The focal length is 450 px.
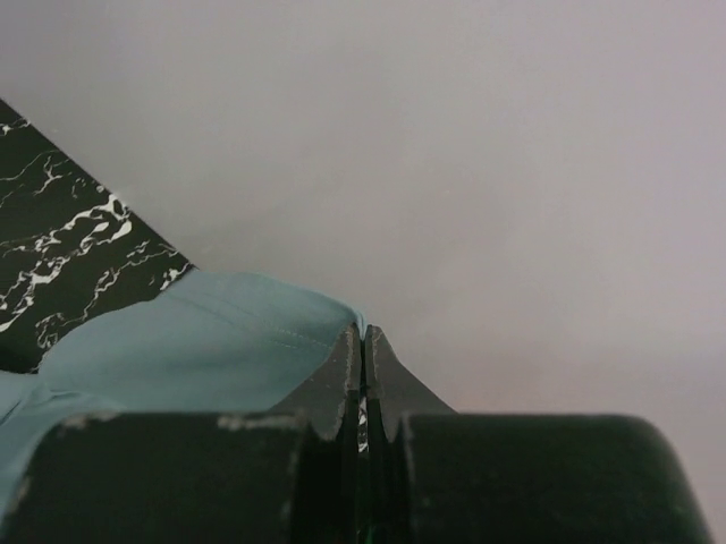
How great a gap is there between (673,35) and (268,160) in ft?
0.82

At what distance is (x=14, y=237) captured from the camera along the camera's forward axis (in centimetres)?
37.7

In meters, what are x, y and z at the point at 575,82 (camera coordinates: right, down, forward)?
(0.103, -0.096, 0.218)

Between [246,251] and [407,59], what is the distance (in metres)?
0.24

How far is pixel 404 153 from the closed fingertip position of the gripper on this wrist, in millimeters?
167

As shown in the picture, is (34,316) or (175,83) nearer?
(175,83)

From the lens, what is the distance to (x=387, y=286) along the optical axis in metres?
0.37

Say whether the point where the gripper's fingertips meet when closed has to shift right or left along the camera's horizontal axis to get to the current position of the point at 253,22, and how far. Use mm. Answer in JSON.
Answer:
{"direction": "left", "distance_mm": 67}

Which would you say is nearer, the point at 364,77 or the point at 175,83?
the point at 364,77

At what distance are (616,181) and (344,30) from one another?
0.17m

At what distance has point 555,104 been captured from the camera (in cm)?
22.8

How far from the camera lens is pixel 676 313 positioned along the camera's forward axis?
27.8cm

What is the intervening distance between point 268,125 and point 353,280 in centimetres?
14.3

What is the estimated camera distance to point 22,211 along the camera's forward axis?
388mm

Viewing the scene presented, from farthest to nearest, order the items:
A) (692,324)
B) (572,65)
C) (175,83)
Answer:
(175,83) > (692,324) > (572,65)

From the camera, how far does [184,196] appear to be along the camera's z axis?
40.1 centimetres

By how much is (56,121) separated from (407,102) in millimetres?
345

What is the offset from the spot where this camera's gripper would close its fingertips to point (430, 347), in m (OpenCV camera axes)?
(0.058, 0.044, 0.251)

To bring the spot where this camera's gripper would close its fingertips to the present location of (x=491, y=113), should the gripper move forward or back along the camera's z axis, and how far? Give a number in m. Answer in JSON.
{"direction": "forward", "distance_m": 0.095}

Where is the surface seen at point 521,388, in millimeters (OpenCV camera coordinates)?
(134, 97, 386)

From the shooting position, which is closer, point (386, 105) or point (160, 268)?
point (386, 105)

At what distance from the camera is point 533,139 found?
244 millimetres

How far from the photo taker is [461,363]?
39.8 centimetres

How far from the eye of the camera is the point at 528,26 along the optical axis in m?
0.21

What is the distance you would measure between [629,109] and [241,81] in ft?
0.76

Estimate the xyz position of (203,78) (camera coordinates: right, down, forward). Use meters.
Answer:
(-0.114, -0.138, 0.307)

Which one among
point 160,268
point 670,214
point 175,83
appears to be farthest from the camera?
point 160,268
